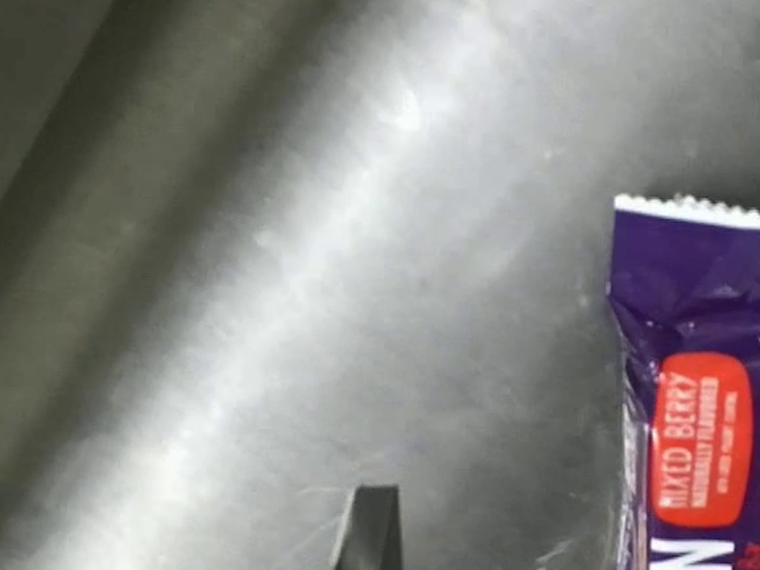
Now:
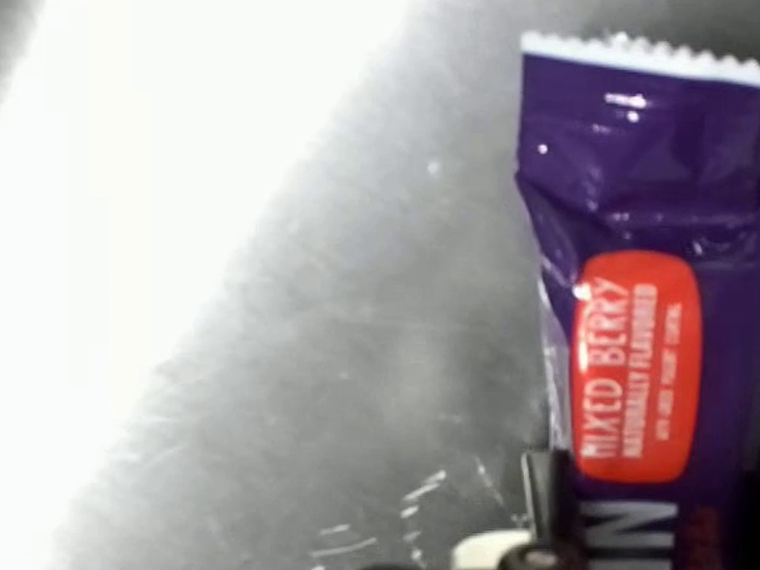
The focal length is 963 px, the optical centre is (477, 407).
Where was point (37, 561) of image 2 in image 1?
out of view
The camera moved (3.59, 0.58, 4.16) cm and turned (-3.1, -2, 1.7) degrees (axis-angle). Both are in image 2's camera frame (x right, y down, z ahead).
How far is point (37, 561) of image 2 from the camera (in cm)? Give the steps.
Match in image 1: out of view, so can't triangulate
Depth: about 19.5 cm
